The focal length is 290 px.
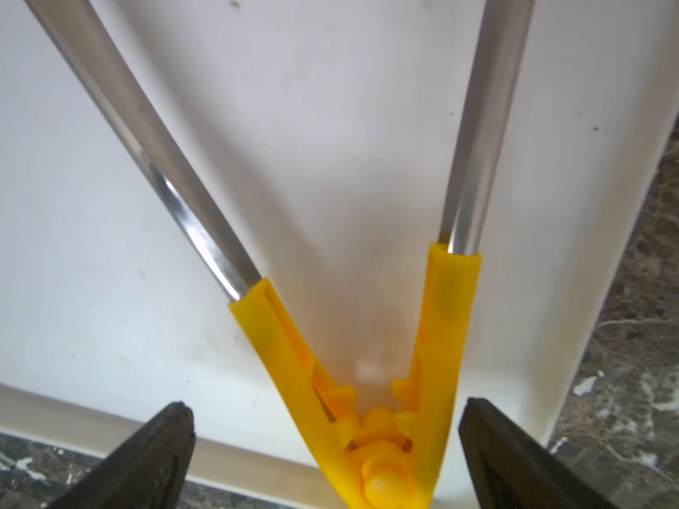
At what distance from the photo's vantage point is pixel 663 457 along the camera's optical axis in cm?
14.3

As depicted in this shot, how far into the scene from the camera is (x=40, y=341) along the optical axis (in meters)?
0.121

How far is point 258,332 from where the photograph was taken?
96 millimetres

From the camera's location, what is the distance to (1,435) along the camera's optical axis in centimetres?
13.1

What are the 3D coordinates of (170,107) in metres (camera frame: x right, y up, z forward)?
(-0.066, 0.054, 0.108)

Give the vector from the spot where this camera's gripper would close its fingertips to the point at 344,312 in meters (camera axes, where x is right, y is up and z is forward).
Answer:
(0.005, 0.027, 0.029)

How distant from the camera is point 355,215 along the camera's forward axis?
0.385 feet

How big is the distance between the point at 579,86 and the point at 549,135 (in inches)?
0.77

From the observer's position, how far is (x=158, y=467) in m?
0.075

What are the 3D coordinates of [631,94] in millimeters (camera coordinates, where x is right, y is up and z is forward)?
(113, 58, 115)

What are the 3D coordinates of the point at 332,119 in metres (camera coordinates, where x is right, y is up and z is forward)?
(-0.003, 0.049, 0.111)

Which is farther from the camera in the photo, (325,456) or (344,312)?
(344,312)

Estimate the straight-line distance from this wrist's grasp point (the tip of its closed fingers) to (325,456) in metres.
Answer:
0.018

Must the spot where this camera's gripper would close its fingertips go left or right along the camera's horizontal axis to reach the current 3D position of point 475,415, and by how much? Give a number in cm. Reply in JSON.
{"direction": "right", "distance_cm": 4.5}

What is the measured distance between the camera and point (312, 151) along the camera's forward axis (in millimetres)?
113

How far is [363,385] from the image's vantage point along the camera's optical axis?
0.425 feet

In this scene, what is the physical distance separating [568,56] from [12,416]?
0.911 feet

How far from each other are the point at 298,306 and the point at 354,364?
35mm

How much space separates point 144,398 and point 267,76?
0.140 m

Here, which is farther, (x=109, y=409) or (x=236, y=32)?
(x=109, y=409)

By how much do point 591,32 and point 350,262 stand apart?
0.121m

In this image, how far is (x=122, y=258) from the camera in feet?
0.381

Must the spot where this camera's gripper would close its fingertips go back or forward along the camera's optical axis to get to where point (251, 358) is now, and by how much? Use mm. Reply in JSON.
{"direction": "forward", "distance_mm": 31}

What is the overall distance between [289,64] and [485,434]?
133mm

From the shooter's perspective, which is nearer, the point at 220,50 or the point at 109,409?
the point at 220,50
